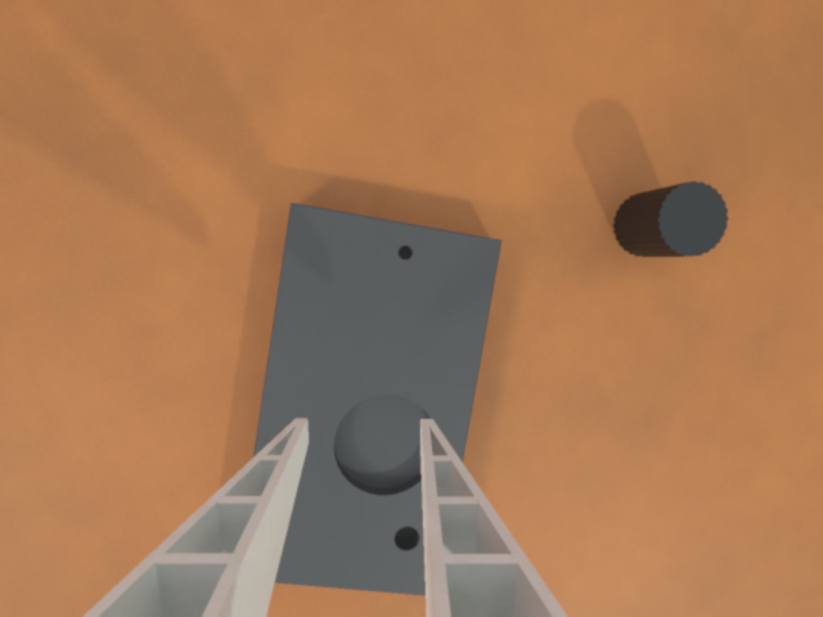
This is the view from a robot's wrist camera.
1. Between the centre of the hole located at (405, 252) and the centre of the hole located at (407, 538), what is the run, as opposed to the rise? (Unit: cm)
10 centimetres
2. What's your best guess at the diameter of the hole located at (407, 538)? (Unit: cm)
1 centimetre
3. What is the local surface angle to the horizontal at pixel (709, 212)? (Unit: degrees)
0 deg
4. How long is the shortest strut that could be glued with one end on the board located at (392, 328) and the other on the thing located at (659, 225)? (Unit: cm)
5 centimetres
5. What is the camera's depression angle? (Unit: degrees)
81 deg
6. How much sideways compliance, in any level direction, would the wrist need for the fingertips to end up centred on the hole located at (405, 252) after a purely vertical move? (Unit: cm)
5 centimetres
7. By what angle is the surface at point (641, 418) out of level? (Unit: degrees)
0 deg
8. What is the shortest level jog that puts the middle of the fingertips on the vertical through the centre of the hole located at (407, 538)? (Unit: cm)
5 centimetres
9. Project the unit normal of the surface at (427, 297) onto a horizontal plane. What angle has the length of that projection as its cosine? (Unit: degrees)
90 deg
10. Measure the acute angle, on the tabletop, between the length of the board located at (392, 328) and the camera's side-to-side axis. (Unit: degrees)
81 deg
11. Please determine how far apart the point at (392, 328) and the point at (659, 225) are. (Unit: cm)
9 centimetres
